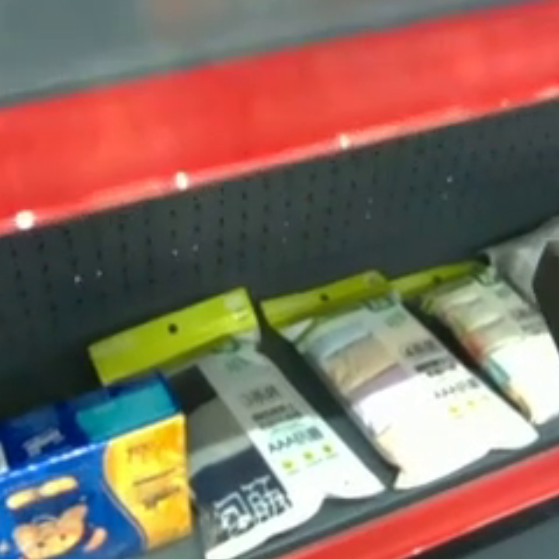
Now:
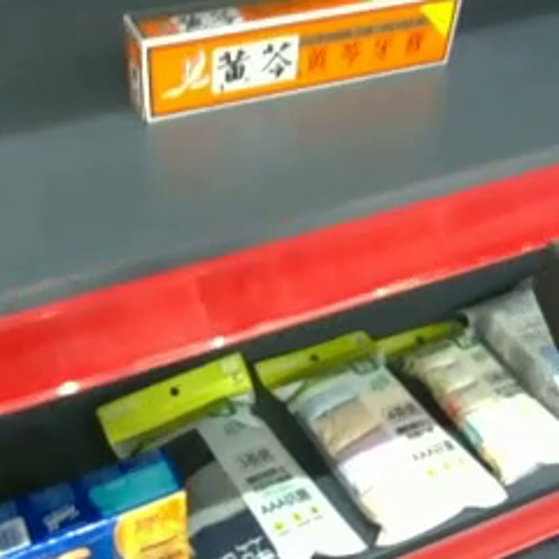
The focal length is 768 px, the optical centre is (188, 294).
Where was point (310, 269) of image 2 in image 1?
[332, 86]
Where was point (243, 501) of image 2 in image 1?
[248, 439]
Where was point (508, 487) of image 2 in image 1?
[539, 427]
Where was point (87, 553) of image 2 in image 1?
[73, 483]
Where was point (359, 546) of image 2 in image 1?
[377, 487]
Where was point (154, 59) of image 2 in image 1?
out of view
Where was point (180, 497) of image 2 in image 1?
[178, 422]
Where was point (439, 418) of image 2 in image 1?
[461, 356]
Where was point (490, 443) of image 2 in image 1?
[517, 381]
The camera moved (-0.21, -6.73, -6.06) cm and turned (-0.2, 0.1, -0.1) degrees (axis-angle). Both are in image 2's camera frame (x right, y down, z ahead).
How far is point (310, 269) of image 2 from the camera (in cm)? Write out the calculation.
In image 1: (332, 86)
Lens distortion: small
Corrected for the turn = (332, 86) rotated by (0.2, -0.1, 0.1) degrees = (331, 83)
Parallax in y = 83 − 269 = -186 px
Pixels from centre = 83 − 294 = -211 px
Depth = (focal length × move down − pixels from centre × move ahead) ÷ parallax = (768 × (-6.73) − (-211) × (-6.06)) ÷ (-186) = (-5168.64 − 1278.66) ÷ (-186) = -6447.3 ÷ (-186) = 34.7 cm
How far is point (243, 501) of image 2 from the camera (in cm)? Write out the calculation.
In image 1: (248, 439)
Lens distortion: small
Corrected for the turn = (248, 439) rotated by (0.2, -0.1, 0.1) degrees = (246, 436)
Parallax in y = 436 − 501 = -65 px
Pixels from centre = 436 − 294 = 142 px
Depth = (focal length × move down − pixels from centre × move ahead) ÷ parallax = (768 × (-6.73) − 142 × (-6.06)) ÷ (-65) = (-5168.64 − (-860.52)) ÷ (-65) = -4308.12 ÷ (-65) = 66.3 cm
